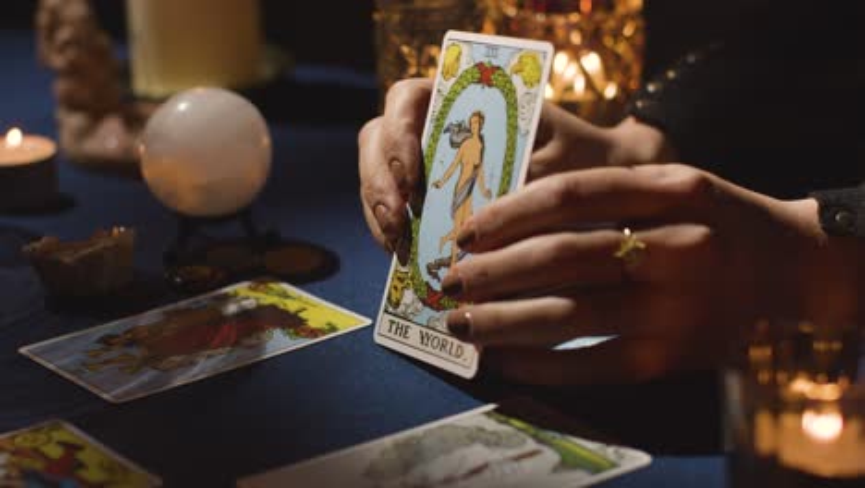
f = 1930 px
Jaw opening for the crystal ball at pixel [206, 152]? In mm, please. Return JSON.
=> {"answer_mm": 51}
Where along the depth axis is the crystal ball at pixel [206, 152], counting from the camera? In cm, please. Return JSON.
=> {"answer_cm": 73.8}
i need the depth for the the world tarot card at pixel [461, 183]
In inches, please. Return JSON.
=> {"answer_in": 25.6}
